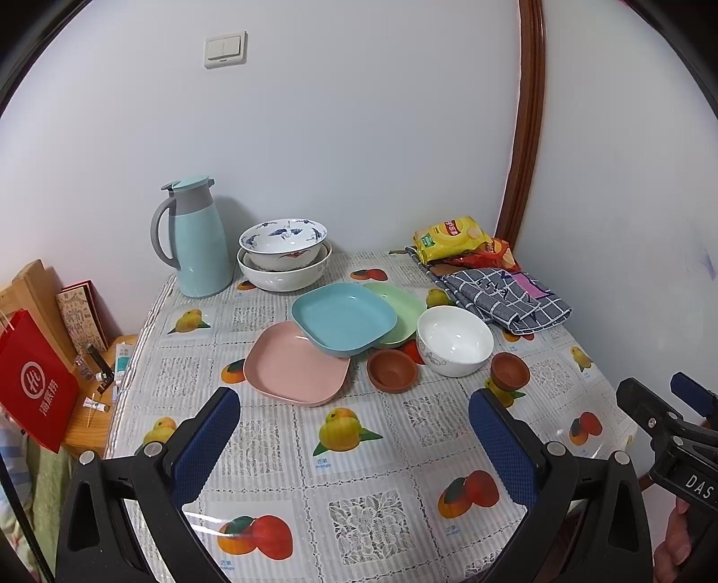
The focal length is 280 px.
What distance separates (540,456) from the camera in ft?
0.202

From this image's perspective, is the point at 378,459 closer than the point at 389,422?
Yes

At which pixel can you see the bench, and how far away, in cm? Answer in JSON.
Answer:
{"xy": [359, 453], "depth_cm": 29.5}

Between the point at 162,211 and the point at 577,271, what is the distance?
37.08 inches

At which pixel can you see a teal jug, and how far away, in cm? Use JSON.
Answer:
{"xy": [200, 242], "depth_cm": 45.1}

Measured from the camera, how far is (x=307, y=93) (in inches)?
17.54

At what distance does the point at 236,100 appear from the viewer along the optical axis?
410 millimetres

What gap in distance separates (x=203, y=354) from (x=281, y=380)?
0.145m

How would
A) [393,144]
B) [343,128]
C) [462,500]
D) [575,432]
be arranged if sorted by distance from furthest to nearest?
[393,144]
[343,128]
[575,432]
[462,500]

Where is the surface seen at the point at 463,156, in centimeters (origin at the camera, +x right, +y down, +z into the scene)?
(29.4, -42.2, 61.8)

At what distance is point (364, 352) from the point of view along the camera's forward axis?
0.424 m

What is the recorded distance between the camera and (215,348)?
0.405m

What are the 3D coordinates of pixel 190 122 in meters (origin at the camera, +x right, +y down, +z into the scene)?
(-0.348, -0.406, 0.406)

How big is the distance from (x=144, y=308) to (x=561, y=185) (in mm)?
1204

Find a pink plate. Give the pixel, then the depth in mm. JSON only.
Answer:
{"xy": [294, 366], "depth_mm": 386}

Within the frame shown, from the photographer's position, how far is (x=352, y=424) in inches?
12.83

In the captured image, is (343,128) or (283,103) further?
(343,128)

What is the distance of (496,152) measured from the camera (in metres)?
0.625

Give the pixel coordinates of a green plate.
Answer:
(400, 310)

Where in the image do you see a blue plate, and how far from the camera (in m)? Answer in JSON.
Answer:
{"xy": [343, 324], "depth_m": 0.420}

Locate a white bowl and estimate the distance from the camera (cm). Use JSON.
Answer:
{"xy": [454, 339], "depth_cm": 43.5}

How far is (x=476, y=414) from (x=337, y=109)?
62.5cm

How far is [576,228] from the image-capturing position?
20.53 inches
